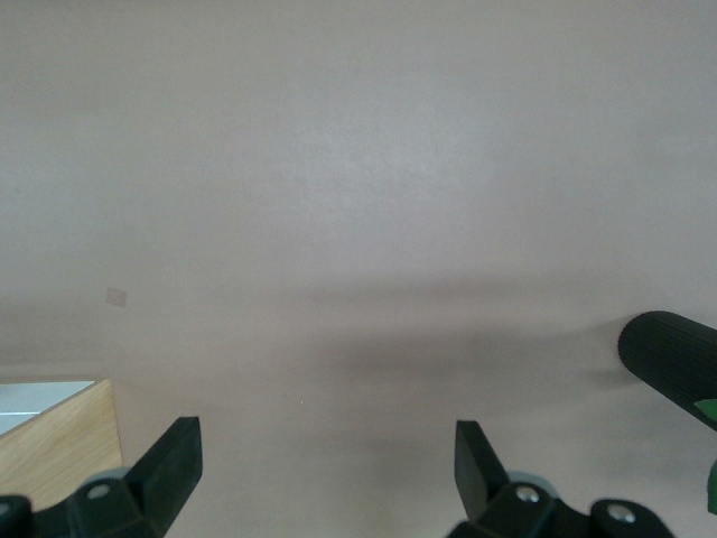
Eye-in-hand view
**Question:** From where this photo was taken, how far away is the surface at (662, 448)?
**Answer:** The surface at (662, 448) appears at a camera distance of 58.6 centimetres.

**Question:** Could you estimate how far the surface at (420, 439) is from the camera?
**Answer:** The camera sees the surface at (420, 439) at a depth of 60.7 centimetres.

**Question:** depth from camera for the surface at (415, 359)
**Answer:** The z-distance from the camera to the surface at (415, 359) is 59.1 centimetres.

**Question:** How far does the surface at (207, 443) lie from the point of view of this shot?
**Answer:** By my estimate, the surface at (207, 443) is 63.0 centimetres from the camera.

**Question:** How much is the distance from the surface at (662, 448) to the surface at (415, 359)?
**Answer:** The distance of the surface at (662, 448) from the surface at (415, 359) is about 36.0 centimetres.

